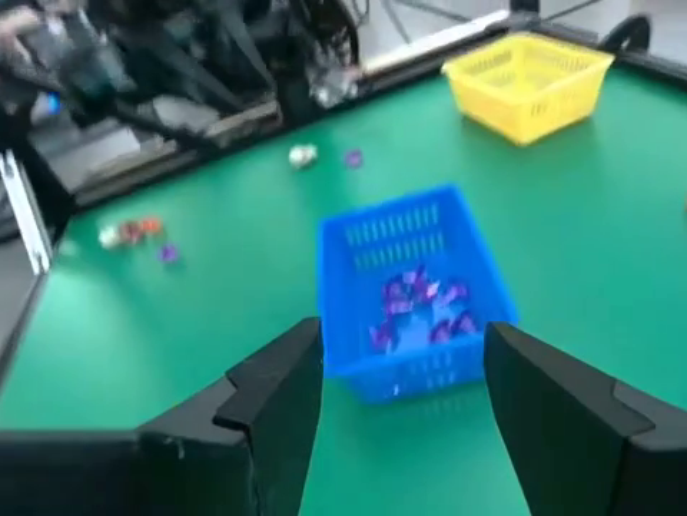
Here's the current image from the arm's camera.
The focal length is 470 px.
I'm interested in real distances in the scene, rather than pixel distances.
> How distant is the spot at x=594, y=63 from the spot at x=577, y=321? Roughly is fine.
12 inches
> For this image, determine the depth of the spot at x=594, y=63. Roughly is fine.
18 inches
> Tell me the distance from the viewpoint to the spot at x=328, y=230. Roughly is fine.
14 inches
